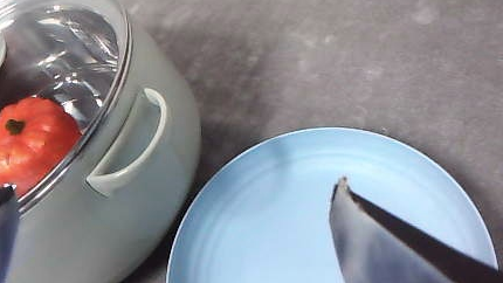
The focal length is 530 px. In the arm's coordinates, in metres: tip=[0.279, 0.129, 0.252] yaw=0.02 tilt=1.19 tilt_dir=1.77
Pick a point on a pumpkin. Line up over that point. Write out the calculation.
Pumpkin: at (29, 143)
Where the gripper would land: below the image
Gap right in the image ≈ -0.174 m
Gap up in the image ≈ 0.178 m
Image right, in the arm's axes = (cos(yaw), sin(yaw)) = (cos(0.02), sin(0.02)) = (1.000, 0.020)
Image up, in the arm's axes = (-sin(yaw), cos(yaw)) = (-0.020, 1.000)
Move = gap right × image right + gap up × image up = -0.174 × (1.000, 0.020) + 0.178 × (-0.020, 1.000) = (-0.178, 0.175) m
New position = tip + move = (0.279, 0.129) + (-0.178, 0.175) = (0.101, 0.304) m
Length of the move = √((-0.178)² + 0.175²) = 0.250 m
Lined up to begin with (within 0.02 m)? 0.250 ≥ 0.02, so no
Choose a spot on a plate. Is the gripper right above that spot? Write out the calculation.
Plate: at (307, 249)
Where the gripper would land: below the image
Gap right in the image ≈ 0.000 m
Gap up in the image ≈ 0.102 m
Image right, in the arm's axes = (cos(yaw), sin(yaw)) = (cos(0.02), sin(0.02)) = (1.000, 0.020)
Image up, in the arm's axes = (-sin(yaw), cos(yaw)) = (-0.020, 1.000)
Move = gap right × image right + gap up × image up = 0.000 × (1.000, 0.020) + 0.102 × (-0.020, 1.000) = (-0.002, 0.102) m
New position = tip + move = (0.279, 0.129) + (-0.002, 0.102) = (0.277, 0.231) m
Length of the move = √((-0.002)² + 0.102²) = 0.102 m
Lined up (within 0.02 m)? 0.102 ≥ 0.02, so no
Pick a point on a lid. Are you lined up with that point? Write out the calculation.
Lid: at (60, 41)
Where the gripper would land: below the image
Gap right in the image ≈ -0.167 m
Gap up in the image ≈ 0.290 m
Image right, in the arm's axes = (cos(yaw), sin(yaw)) = (cos(0.02), sin(0.02)) = (1.000, 0.020)
Image up, in the arm's axes = (-sin(yaw), cos(yaw)) = (-0.020, 1.000)
Move = gap right × image right + gap up × image up = -0.167 × (1.000, 0.020) + 0.290 × (-0.020, 1.000) = (-0.173, 0.287) m
New position = tip + move = (0.279, 0.129) + (-0.173, 0.287) = (0.106, 0.416) m
Length of the move = √((-0.173)² + 0.287²) = 0.335 m
Lined up (within 0.02 m)? 0.335 ≥ 0.02, so no
